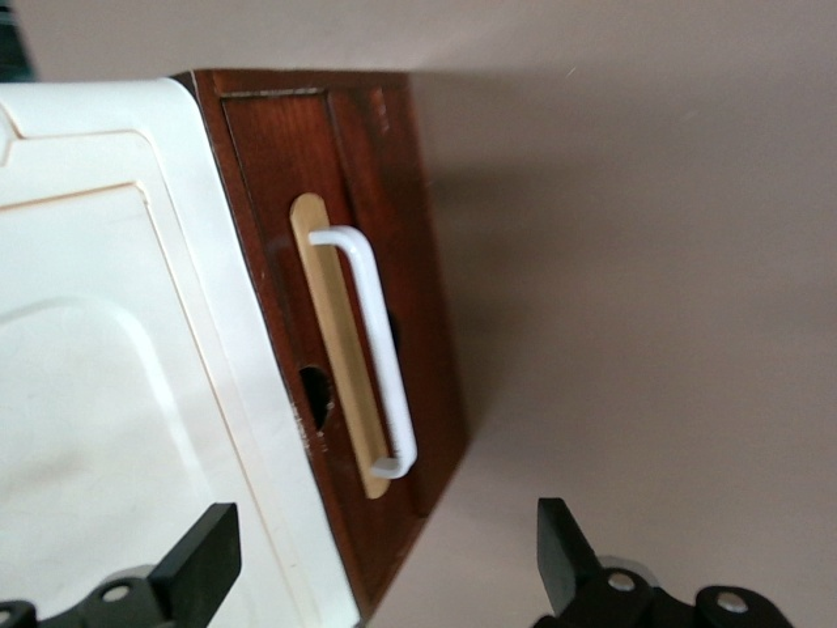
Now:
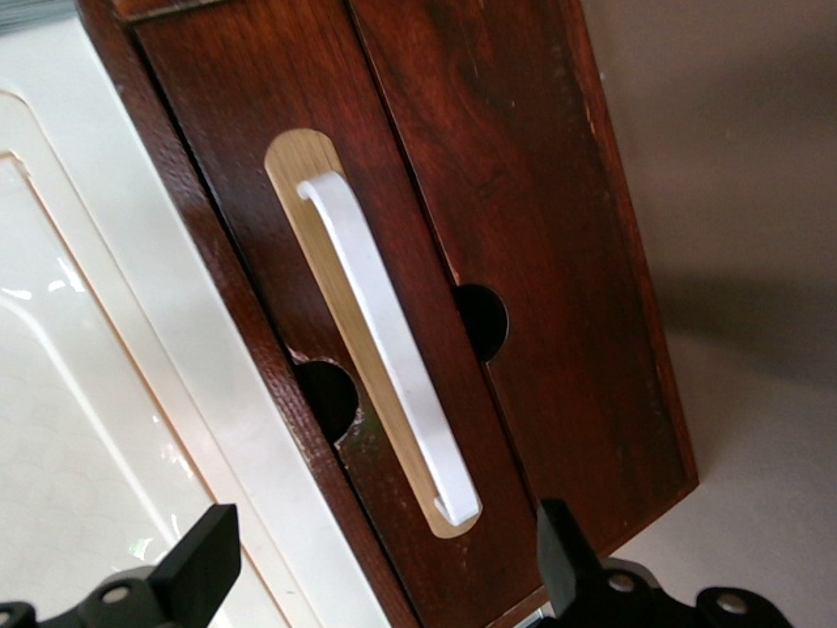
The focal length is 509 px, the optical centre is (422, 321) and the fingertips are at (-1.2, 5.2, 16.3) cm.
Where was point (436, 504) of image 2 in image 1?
[375, 470]
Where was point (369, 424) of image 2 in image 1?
[336, 415]
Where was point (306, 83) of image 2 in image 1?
[309, 162]
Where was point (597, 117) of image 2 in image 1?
[427, 207]
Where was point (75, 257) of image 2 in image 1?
[174, 278]
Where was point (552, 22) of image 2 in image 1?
[412, 148]
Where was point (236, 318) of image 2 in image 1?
[271, 332]
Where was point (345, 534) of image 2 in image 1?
[324, 505]
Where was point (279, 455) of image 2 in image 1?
[290, 443]
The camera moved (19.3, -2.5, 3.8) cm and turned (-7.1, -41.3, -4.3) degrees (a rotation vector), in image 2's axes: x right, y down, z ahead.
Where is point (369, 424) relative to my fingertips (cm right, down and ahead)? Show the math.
Same point in image 1: (336, 415)
Lens distortion: small
With the camera's turn undone = (336, 415) rotated by (7.1, 41.3, 4.3) degrees = (729, 365)
Shift in x = 729 - 369 = 360 px
Pixels from centre = 729 - 422 = 307 px
Depth = (focal length * move right - pixels from centre * move ahead) / shift = (509 * 19.3 - 307 * 3.8) / 360 = (9823.7 - 1166.6) / 360 = 8657.1 / 360 = 24.0 cm
Right of the camera = (x - centre x) * depth / focal length = (369 - 422) * 24.0 / 509 = -2.5 cm
Down from the camera = (y - centre y) * depth / focal length = (424 - 321) * 24.0 / 509 = 4.9 cm
Offset = (right, down, depth) - fingertips = (-2.5, 4.9, 24.0) - (-1.2, 5.2, 16.3) = (-1.3, -0.3, 7.7) cm
Between the fingers? no
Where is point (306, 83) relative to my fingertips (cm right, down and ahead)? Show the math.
Same point in image 1: (309, 162)
Lens distortion: small
With the camera's turn undone = (309, 162) rotated by (7.1, 41.3, 4.3) degrees = (725, 68)
Shift in x = 725 - 306 = 419 px
Pixels from centre = 725 - 422 = 303 px
Depth = (focal length * move right - pixels from centre * move ahead) / shift = (509 * 19.3 - 303 * 3.8) / 419 = (9823.7 - 1151.4) / 419 = 8672.3 / 419 = 20.7 cm
Right of the camera = (x - centre x) * depth / focal length = (306 - 422) * 20.7 / 509 = -4.7 cm
Down from the camera = (y - centre y) * depth / focal length = (83 - 321) * 20.7 / 509 = -9.7 cm
Offset = (right, down, depth) - fingertips = (-4.7, -9.7, 20.7) - (-1.2, 5.2, 16.3) = (-3.5, -14.9, 4.4) cm
Between the fingers? no
